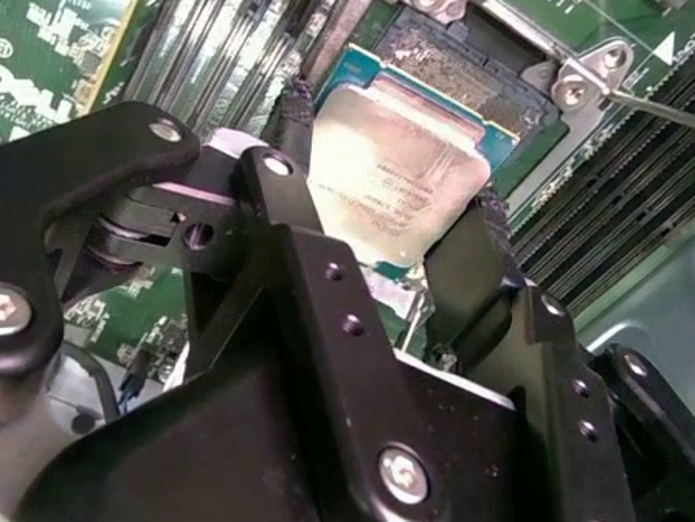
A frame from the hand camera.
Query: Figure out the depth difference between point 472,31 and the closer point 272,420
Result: 3.3 inches.
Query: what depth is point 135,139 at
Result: 3.8 inches.
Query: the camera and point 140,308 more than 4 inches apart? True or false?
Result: True.
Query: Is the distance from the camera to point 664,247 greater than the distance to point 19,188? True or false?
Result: True.
